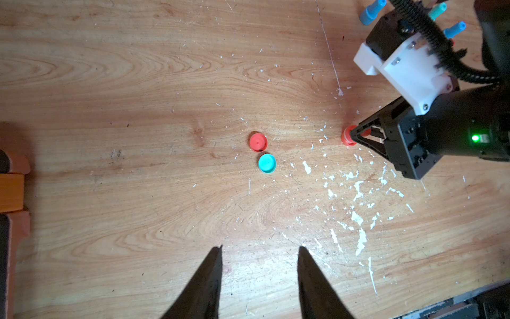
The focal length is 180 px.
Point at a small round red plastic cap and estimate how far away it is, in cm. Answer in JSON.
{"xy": [257, 140], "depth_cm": 26.0}
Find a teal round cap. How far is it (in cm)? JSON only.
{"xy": [266, 161], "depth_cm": 25.8}
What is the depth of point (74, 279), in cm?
19.8
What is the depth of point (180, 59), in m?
0.255
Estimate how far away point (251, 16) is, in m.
0.290
